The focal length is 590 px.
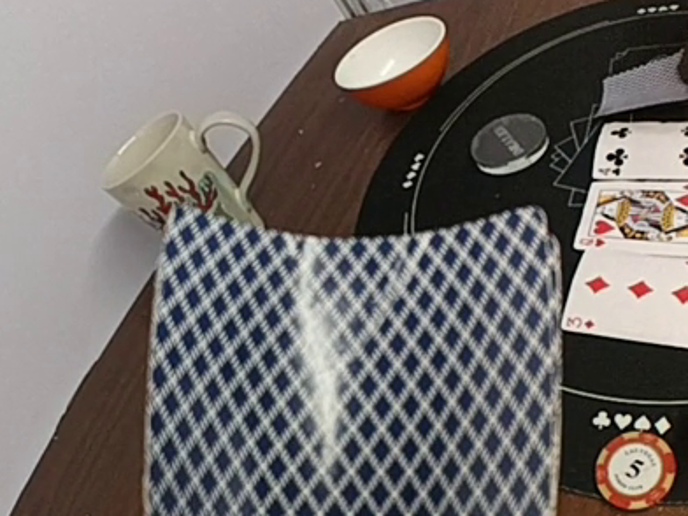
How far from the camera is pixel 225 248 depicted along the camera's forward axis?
81 mm

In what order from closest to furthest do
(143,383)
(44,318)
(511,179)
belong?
1. (511,179)
2. (143,383)
3. (44,318)

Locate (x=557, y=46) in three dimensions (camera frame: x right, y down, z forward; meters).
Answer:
(0.198, -0.202, 0.508)

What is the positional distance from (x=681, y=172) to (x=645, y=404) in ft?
0.549

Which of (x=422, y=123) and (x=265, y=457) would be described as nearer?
(x=265, y=457)

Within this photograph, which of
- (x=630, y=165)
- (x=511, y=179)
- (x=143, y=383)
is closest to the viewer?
(x=630, y=165)

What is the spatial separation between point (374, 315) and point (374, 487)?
0.023 metres

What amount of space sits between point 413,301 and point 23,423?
572mm

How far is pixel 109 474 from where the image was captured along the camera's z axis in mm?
443

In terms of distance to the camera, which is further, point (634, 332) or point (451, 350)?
point (634, 332)

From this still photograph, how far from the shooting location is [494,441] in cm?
6.6

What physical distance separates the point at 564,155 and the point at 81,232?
0.463 meters

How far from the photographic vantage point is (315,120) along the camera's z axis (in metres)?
0.653

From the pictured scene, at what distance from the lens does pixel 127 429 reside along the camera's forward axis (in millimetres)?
472

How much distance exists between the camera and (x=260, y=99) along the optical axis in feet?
2.430

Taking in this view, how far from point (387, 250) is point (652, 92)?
0.407 m

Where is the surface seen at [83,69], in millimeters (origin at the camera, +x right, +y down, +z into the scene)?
(-272, -205, 564)

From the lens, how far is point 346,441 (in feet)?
0.230

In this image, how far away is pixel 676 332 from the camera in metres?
0.276

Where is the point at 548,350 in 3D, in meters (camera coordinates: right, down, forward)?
(0.025, 0.011, 0.069)

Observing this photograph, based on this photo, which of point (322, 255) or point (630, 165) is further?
point (630, 165)

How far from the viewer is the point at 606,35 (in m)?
0.482

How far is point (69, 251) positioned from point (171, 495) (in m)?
0.560
